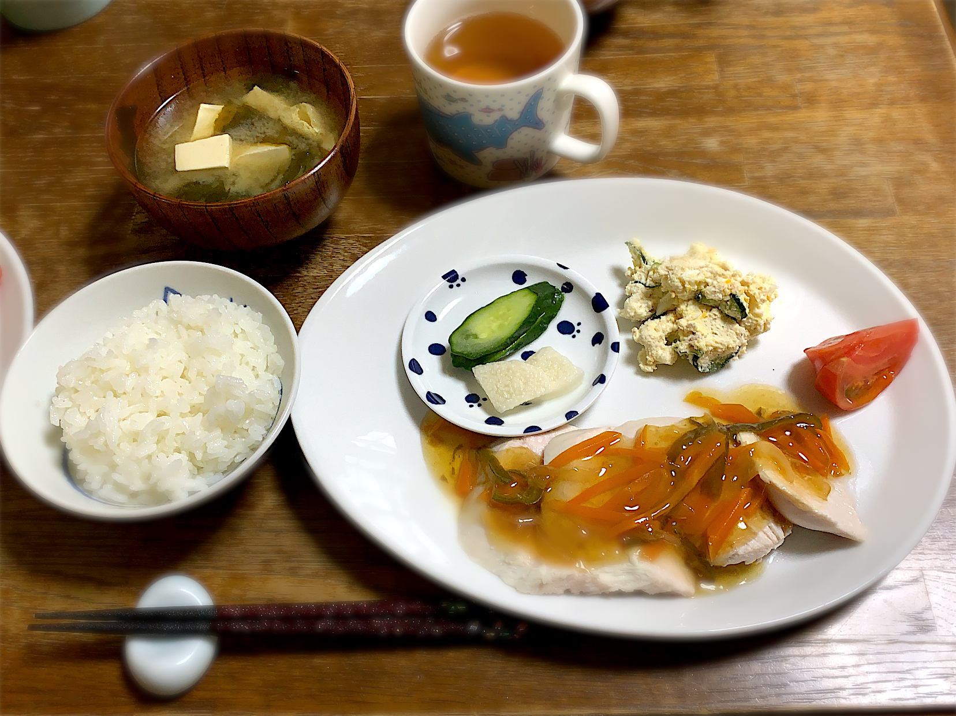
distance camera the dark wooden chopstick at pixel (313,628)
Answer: Estimated at 33.0 centimeters.
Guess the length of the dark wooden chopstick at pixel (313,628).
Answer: I'd guess 20.0 centimeters.
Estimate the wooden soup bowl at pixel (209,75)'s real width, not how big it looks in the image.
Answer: 12.3 centimeters, roughly.
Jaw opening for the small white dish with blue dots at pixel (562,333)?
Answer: My estimate is 8.7 centimeters.
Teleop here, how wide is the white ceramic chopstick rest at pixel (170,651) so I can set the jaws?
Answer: About 3.6 centimeters, judging by the image.
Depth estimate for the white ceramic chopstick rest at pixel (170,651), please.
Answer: I'd estimate 32.9 centimeters.
